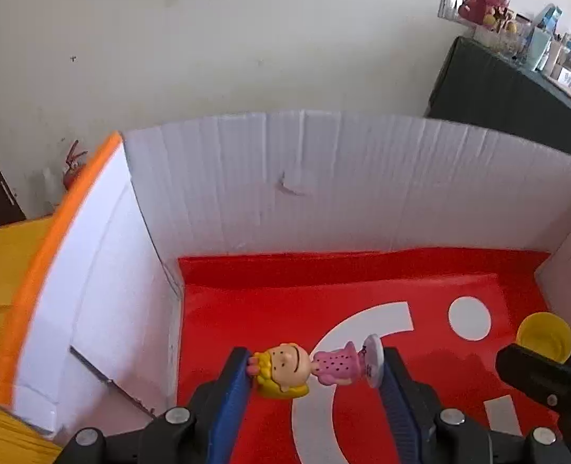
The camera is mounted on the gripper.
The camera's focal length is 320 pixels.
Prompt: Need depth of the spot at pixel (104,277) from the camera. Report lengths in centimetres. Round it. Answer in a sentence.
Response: From the look of it, the spot at pixel (104,277) is 11cm from the camera.

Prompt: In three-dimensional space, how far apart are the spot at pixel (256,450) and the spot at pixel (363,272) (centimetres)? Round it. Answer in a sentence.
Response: distance from the spot at pixel (256,450) to the spot at pixel (363,272) is roughly 12cm

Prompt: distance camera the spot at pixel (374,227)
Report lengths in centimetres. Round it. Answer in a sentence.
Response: The camera sees the spot at pixel (374,227) at a depth of 17cm.

